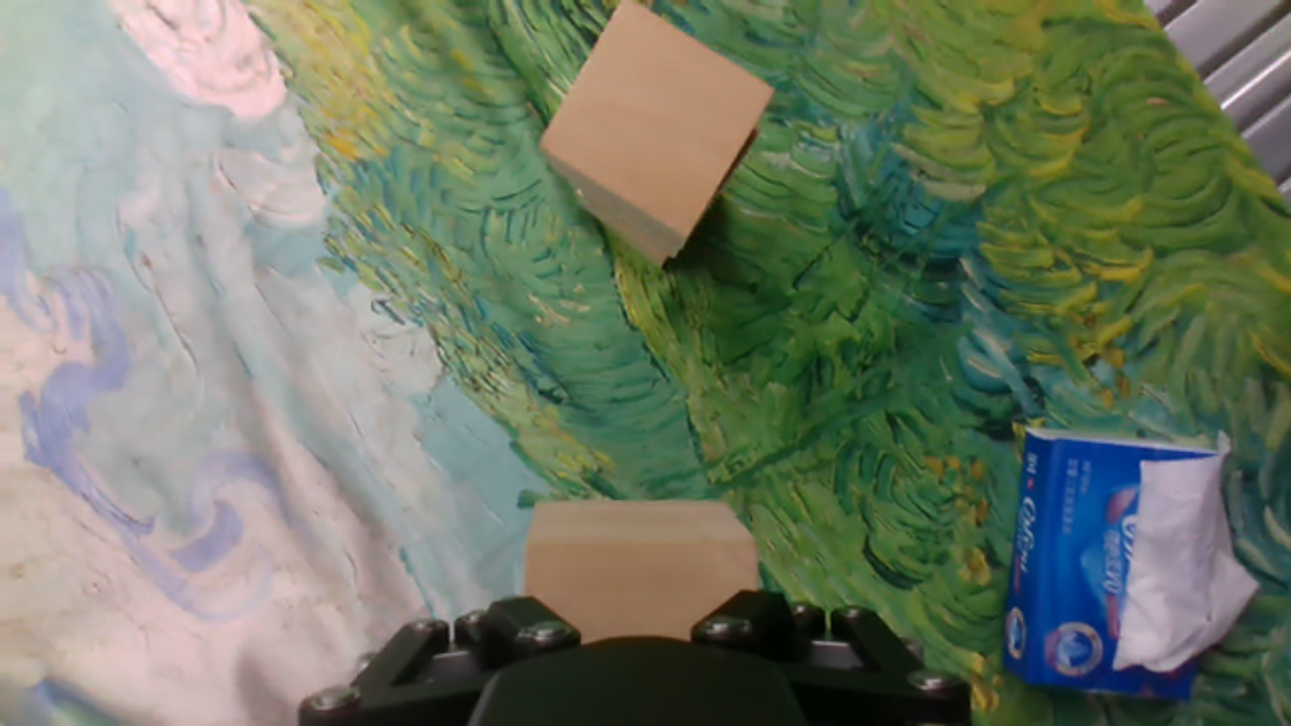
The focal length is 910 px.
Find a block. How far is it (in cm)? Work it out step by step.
Pixel: (652, 130)
Endpoints: (573, 85), (722, 181)
Apparent size = √((722 - 573)² + (181 - 85)²) = 177 px
Physical size ≈ 6.0 cm
Depth = focal length × physical size / apparent size = 910 × 6.0 / 177 = 30.8 cm
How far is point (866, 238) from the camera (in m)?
0.545
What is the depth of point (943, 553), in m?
0.548
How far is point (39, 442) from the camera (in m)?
0.542
